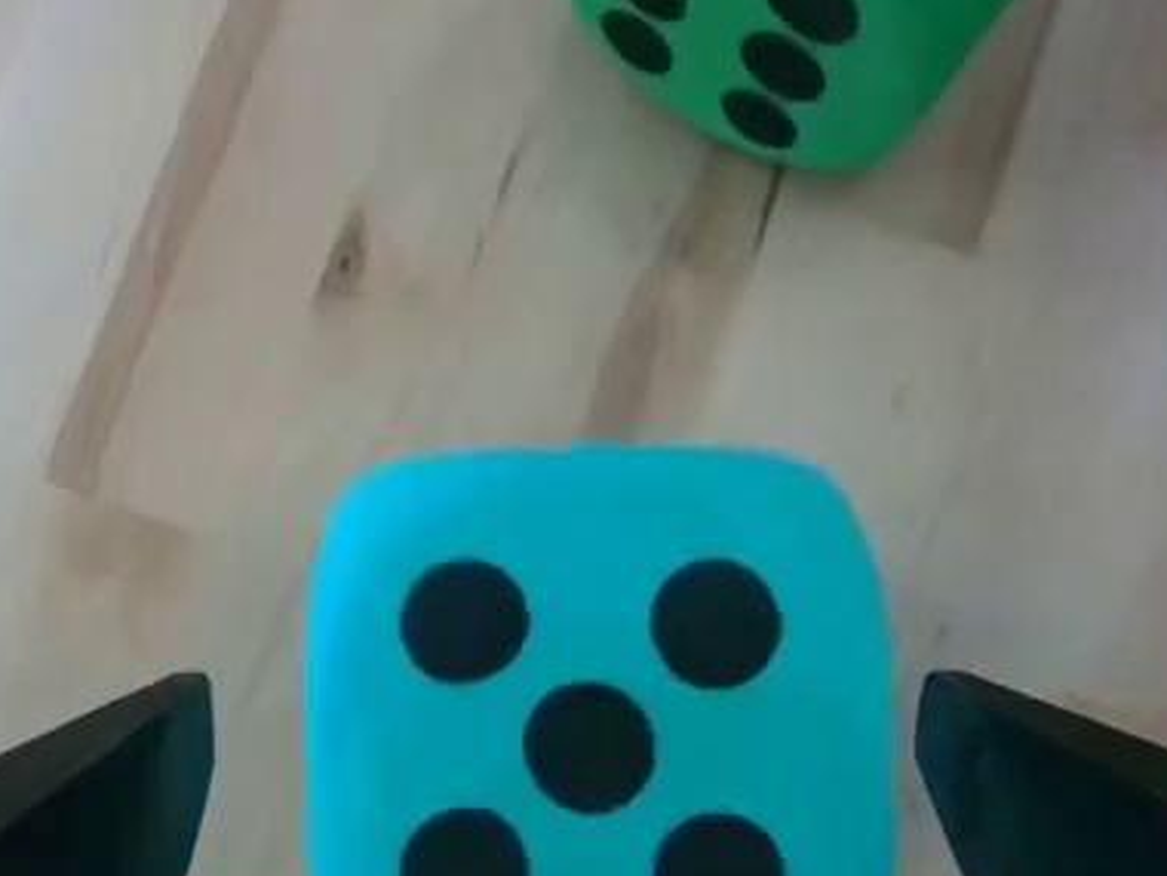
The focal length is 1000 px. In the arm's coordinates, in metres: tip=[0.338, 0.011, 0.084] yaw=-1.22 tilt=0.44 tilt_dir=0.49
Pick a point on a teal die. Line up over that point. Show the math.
Teal die: pixel (594, 745)
Going straight down, the gripper lands at: (570, 694)
Offset right in the image ~ 0.003 m
Offset up in the image ~ -0.006 m
Image right, in the arm's axes = (cos(yaw), sin(yaw)) = (cos(-1.22), sin(-1.22)) = (0.344, -0.939)
Image up, in the arm's axes = (-sin(yaw), cos(yaw)) = (0.939, 0.344)
Move = offset right * image right + offset up * image up = 0.003 * (0.344, -0.939) + (-0.006) * (0.939, 0.344) = (-0.005, -0.005) m
Goal = tip + move = (0.338, 0.011) + (-0.005, -0.005) = (0.333, 0.006) m
Distance to move = sqrt((-0.005)**2 + (-0.005)**2) = 0.007 m
Already lined up (within 0.02 m)? 0.007 < 0.02, so yes
